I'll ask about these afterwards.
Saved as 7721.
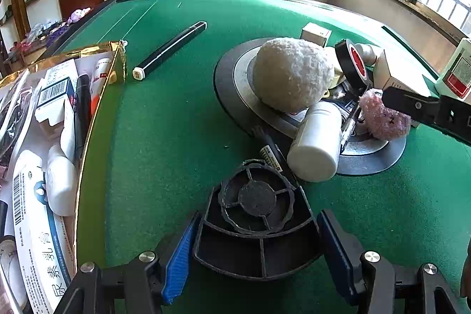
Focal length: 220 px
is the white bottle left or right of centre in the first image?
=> Right.
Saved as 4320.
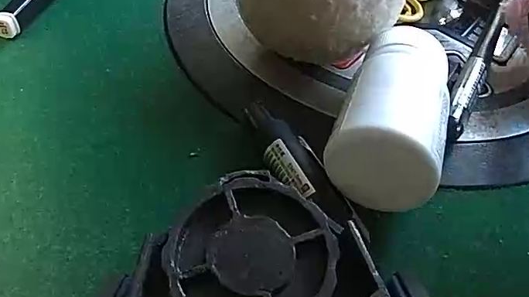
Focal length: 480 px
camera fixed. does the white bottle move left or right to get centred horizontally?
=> Left.
